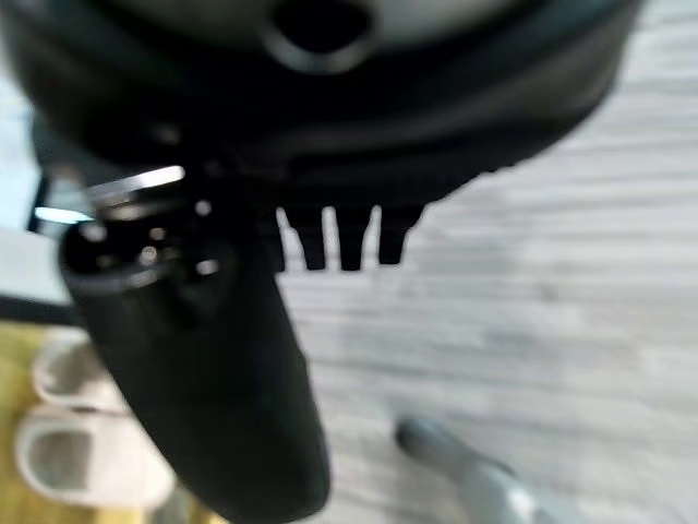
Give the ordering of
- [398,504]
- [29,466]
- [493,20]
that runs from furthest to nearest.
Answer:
[398,504] > [29,466] > [493,20]

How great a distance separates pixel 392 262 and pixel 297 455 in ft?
0.320

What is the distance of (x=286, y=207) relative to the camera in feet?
0.203

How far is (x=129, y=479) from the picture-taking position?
340mm

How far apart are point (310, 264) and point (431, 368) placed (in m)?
0.466

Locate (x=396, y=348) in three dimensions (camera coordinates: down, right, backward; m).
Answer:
(0.132, 0.081, -0.561)

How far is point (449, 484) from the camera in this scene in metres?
0.493

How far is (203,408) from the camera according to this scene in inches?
2.30

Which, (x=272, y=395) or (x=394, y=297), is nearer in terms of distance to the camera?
(x=272, y=395)

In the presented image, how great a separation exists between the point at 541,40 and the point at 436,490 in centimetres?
59.0

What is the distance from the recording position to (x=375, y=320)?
0.582 metres

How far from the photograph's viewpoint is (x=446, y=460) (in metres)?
0.455

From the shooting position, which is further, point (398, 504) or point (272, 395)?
point (398, 504)

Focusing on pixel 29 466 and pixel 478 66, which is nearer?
pixel 478 66

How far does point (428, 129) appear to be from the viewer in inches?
1.91

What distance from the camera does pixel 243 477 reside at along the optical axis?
68mm

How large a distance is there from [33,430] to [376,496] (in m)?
0.461

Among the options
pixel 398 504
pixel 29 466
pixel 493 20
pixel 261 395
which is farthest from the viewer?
pixel 398 504

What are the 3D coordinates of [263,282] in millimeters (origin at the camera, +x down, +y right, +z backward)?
(2, -16, -59)

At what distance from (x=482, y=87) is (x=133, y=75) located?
0.044m

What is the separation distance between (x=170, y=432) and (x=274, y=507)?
32 mm

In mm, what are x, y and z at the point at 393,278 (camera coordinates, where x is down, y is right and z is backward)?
(13, 79, -589)

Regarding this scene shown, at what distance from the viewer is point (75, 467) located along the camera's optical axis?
13.83 inches
